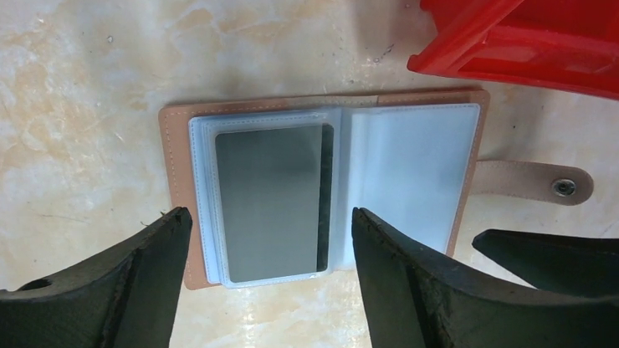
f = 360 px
<question>In the picture, would the snap strap @ [533, 183] be moved right or left to get to the grey card @ [269, 204]?</question>
<answer>left</answer>
<question>Hey, can you tell me if the snap strap @ [533, 183] is narrower than 4 centimetres?</question>
<answer>yes</answer>
